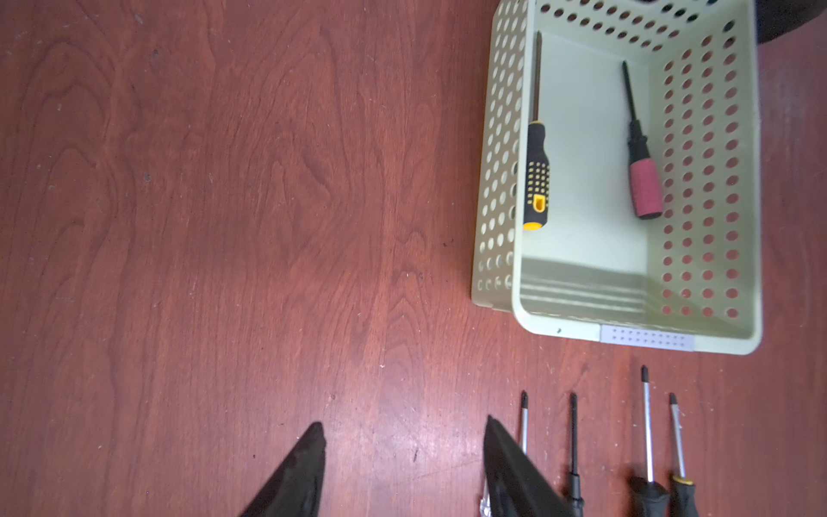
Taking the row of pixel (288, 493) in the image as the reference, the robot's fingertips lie above it.
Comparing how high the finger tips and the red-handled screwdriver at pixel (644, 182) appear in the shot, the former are lower.
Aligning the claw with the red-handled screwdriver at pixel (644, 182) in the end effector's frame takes 238 mm right and 23 mm up.
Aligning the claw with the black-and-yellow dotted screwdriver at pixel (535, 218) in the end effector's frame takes 110 mm right and 6 mm up.
